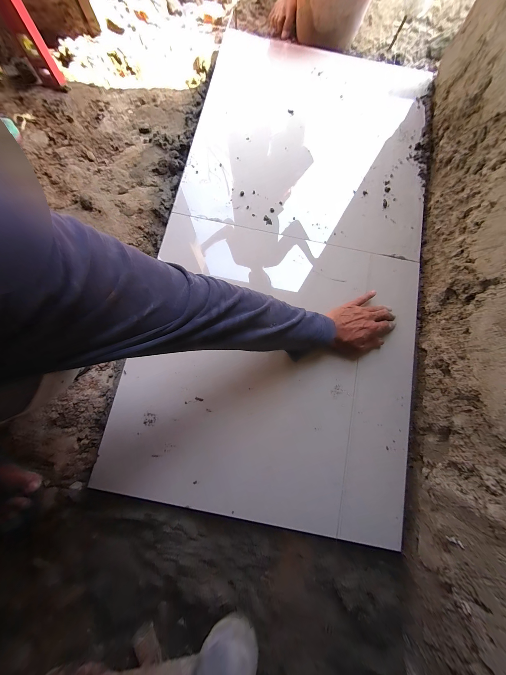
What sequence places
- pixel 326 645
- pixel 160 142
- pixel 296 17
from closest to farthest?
pixel 326 645 < pixel 160 142 < pixel 296 17

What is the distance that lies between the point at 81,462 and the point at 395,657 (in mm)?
680

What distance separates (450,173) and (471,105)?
0.13 m

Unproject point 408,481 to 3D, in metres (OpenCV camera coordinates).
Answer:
(0.318, 0.296, 0.455)

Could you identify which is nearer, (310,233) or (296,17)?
(310,233)

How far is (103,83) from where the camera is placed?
26.68 inches

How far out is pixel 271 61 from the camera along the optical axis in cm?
63.4

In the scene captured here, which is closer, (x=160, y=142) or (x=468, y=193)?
(x=468, y=193)

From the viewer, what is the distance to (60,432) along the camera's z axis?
1.548 feet

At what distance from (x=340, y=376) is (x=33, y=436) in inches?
26.12

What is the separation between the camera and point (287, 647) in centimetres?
39.5

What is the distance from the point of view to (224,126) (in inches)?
22.63

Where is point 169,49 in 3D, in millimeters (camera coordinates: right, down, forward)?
(-255, -879, 678)

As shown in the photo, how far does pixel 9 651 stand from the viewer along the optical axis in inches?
15.57

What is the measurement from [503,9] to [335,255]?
55.6cm

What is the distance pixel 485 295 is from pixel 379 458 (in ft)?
1.14

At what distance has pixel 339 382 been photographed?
1.541 feet

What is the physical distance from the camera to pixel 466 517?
317 mm

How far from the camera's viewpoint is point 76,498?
0.43 metres

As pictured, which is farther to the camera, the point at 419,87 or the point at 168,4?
the point at 168,4

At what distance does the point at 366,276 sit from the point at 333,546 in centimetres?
55.9

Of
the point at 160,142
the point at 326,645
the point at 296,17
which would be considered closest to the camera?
the point at 326,645

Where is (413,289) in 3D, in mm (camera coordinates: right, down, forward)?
(381, -115, 527)
